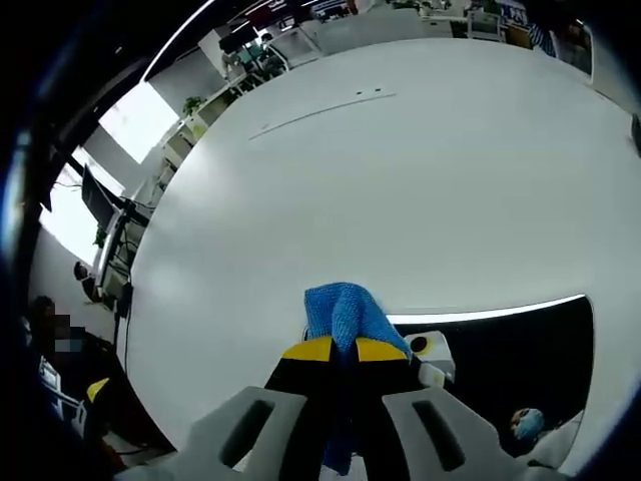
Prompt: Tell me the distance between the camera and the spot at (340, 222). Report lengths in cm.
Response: Depth: 18.7 cm.

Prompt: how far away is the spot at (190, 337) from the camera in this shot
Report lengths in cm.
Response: 19.6 cm, roughly.

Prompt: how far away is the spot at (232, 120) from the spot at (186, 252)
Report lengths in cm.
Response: The distance is about 50.9 cm.

